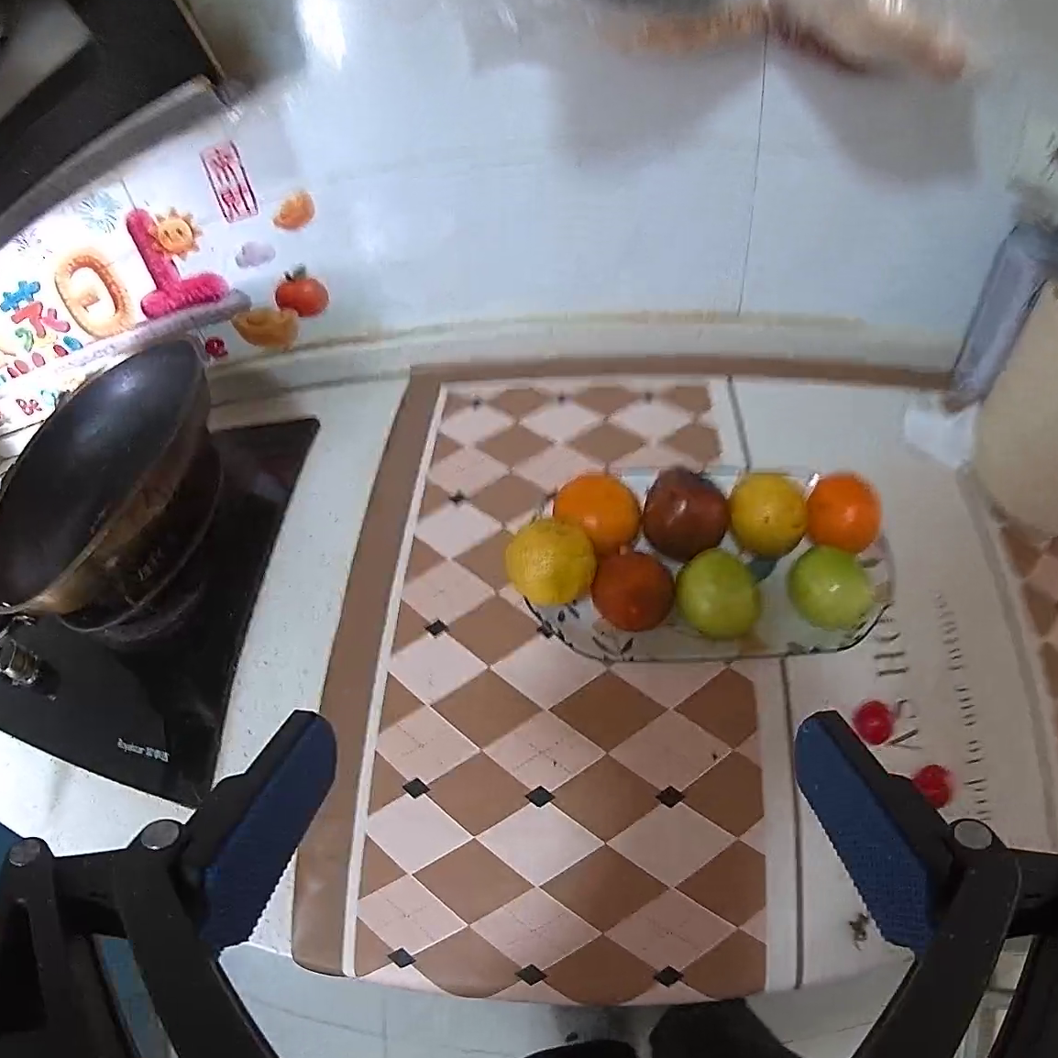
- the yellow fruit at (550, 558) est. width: 2 in
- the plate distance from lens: 15 in
